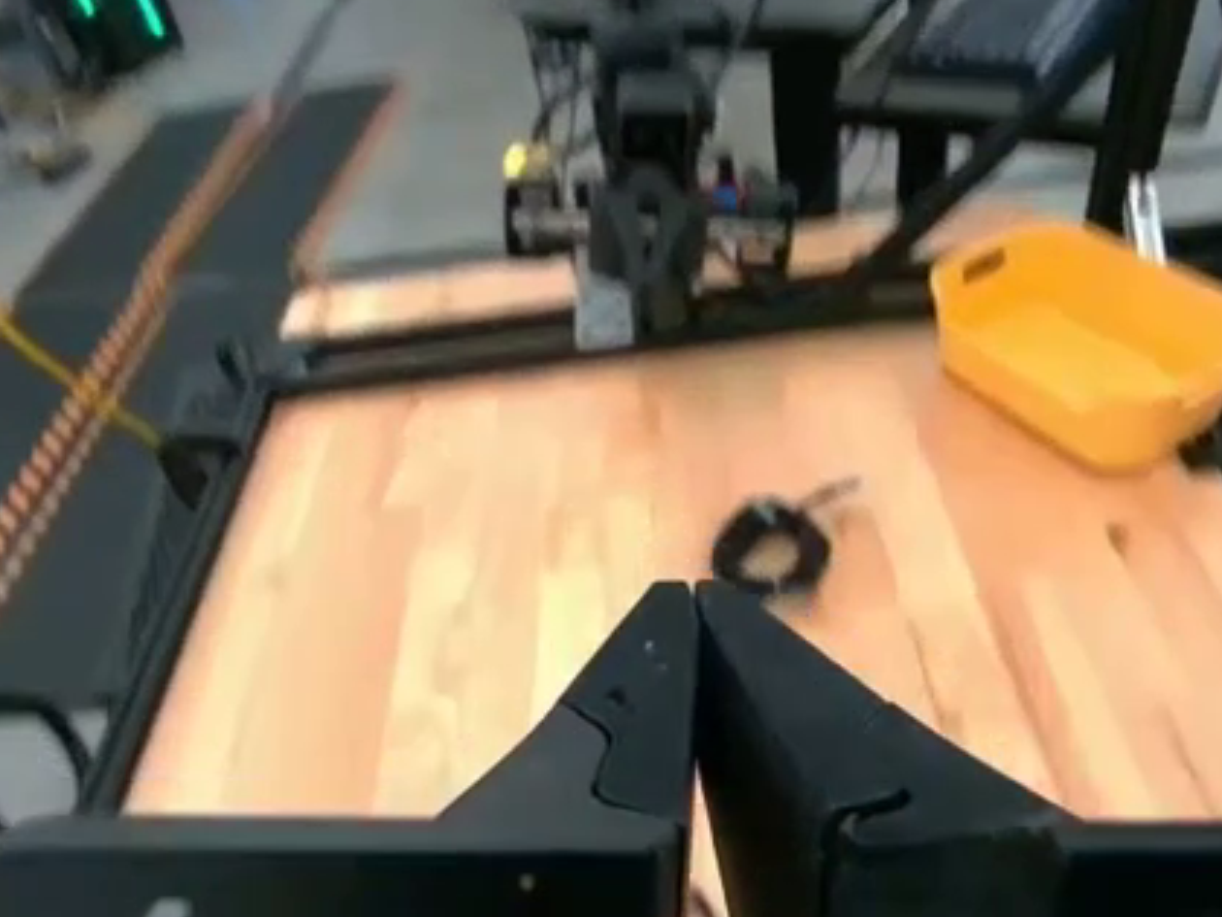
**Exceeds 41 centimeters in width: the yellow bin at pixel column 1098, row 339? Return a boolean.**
false

